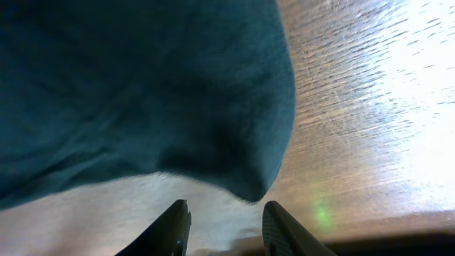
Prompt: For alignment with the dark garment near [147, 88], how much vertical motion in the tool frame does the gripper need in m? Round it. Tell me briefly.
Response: The dark garment is 0.04 m up.

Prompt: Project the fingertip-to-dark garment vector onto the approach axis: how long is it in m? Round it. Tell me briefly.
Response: 0.03 m or so.

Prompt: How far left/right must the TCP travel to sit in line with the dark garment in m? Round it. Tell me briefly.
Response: 0.04 m left to line up with the dark garment.

